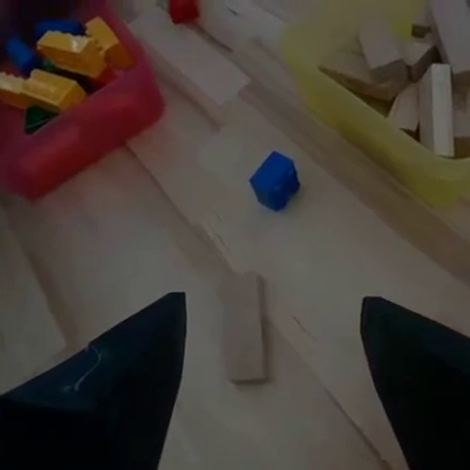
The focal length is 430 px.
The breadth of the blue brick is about 37 millimetres.
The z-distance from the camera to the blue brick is 317 millimetres.
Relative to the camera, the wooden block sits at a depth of 294 millimetres.
